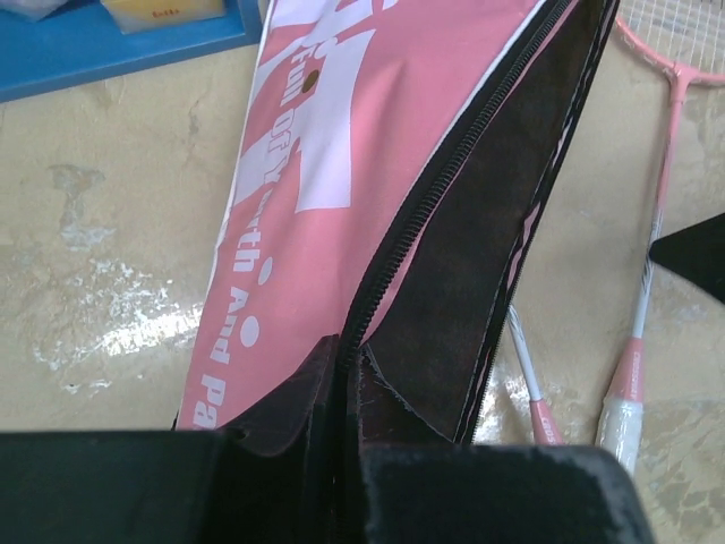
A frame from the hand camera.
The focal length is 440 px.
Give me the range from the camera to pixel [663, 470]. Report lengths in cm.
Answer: 31.4 cm.
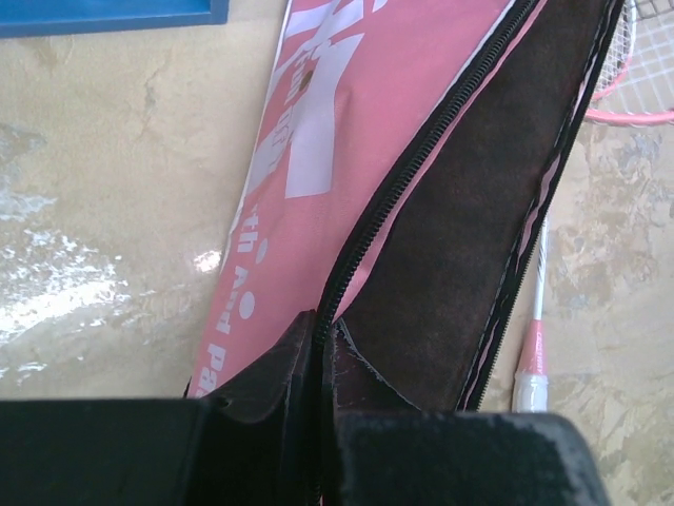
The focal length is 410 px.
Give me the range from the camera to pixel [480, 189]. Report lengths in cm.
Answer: 22.5 cm.
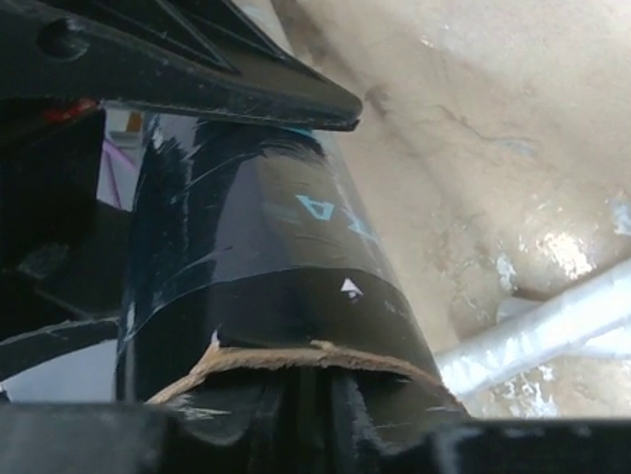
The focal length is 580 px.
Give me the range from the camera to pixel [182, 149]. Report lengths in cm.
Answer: 14.7 cm.
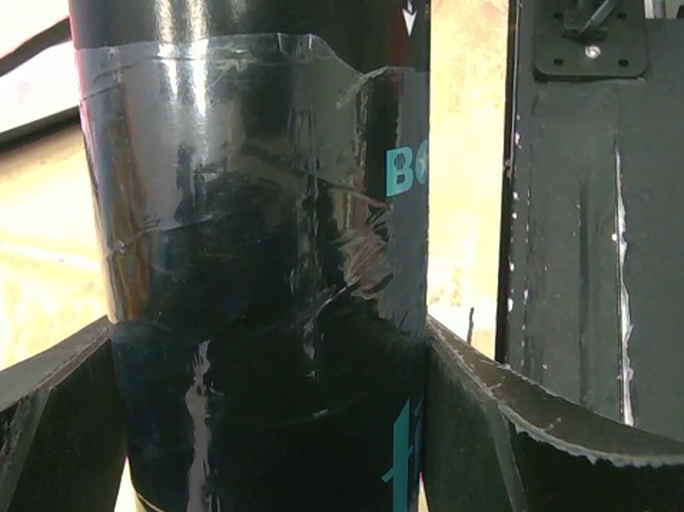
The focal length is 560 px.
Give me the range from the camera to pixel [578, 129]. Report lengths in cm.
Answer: 36.7 cm.
